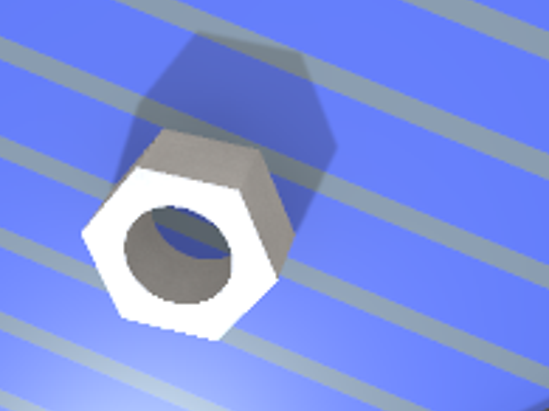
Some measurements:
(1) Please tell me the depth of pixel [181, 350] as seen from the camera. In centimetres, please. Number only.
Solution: 31.3
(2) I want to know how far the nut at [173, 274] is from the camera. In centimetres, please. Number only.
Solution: 29.2
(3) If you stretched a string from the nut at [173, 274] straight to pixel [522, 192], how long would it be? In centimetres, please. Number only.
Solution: 8.0
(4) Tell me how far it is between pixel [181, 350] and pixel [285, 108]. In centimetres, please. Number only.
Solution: 7.1
